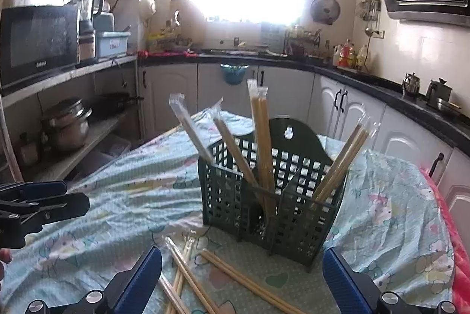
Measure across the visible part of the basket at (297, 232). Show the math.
Actual size ≈ 17.4 cm
Edges: (244, 239), (298, 120)
Size in the image = sqrt((298 - 244)^2 + (239 - 120)^2) = 131 px
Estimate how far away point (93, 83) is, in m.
1.303
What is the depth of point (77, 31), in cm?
55.1
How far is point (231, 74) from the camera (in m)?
1.333
